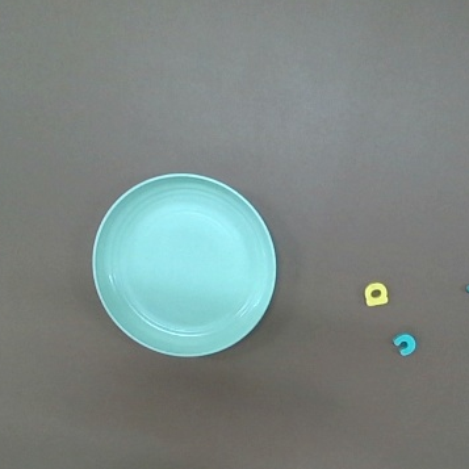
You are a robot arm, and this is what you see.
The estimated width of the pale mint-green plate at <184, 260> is 19.6cm.
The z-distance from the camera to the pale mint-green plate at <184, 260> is 56.5cm.
